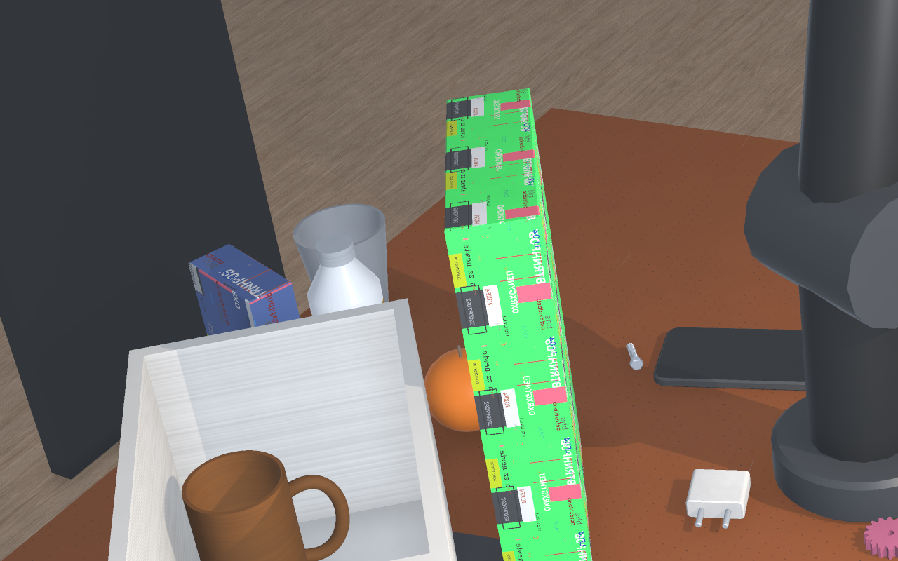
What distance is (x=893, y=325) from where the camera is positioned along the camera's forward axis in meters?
1.19

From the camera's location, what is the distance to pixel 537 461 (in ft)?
3.89

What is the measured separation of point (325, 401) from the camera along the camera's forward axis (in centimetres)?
130.2

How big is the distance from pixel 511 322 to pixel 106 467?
2.04 meters

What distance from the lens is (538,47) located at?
4313 mm

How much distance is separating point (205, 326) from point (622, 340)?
0.36 meters

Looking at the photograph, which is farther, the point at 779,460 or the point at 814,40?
the point at 779,460

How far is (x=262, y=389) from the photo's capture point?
50.84 inches

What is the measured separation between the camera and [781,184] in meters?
1.20

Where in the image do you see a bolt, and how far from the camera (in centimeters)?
[634,357], 146.4 centimeters

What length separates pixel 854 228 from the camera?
3.755 feet

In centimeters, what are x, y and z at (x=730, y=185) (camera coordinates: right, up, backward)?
(26.6, 9.0, -170.9)

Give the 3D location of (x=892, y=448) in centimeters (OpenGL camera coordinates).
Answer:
(30.8, -11.7, -125.7)

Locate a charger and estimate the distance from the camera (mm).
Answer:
(718, 495), 1284 mm

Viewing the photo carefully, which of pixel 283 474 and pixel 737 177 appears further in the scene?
pixel 737 177

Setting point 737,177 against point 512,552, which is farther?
point 737,177

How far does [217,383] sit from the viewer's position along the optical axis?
1285mm

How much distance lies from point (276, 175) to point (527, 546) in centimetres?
277.4

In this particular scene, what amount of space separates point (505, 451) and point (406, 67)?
10.544 ft
